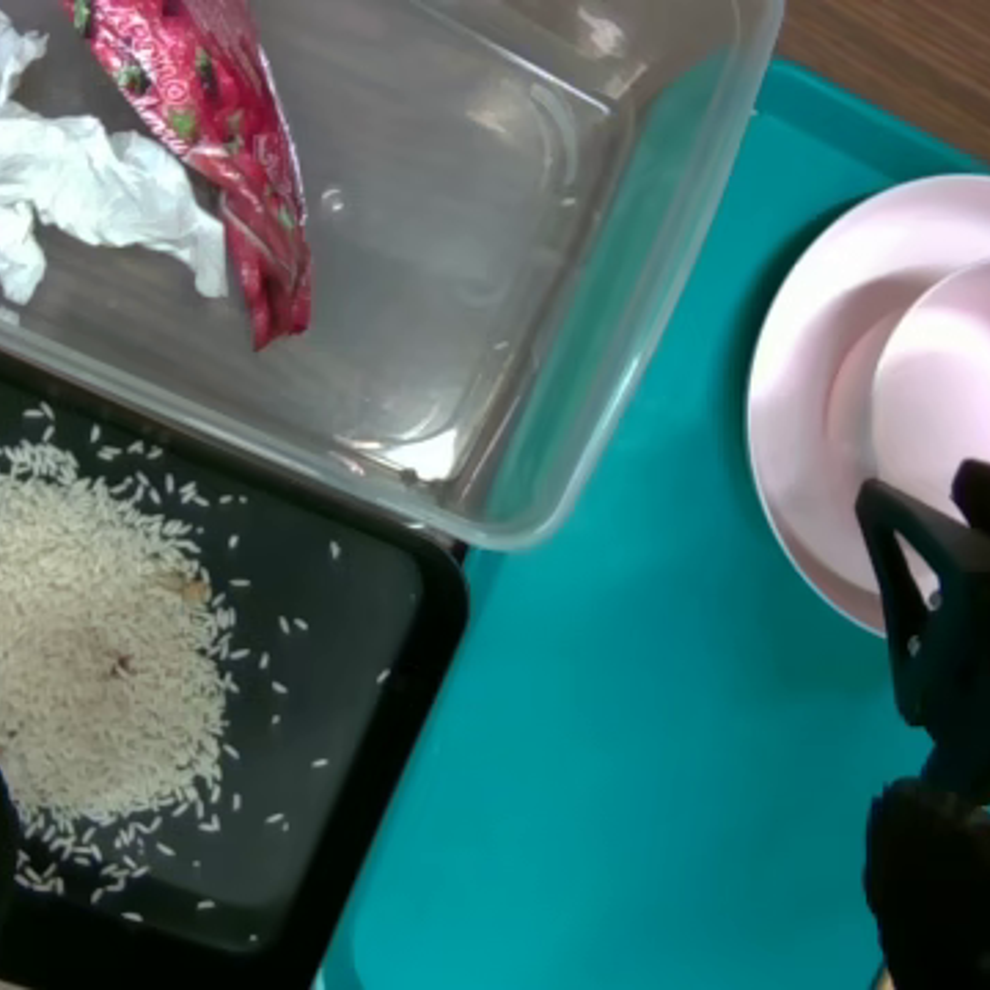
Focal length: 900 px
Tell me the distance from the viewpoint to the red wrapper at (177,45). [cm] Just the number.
28
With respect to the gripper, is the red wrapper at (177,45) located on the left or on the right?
left
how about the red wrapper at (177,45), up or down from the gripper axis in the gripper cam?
up
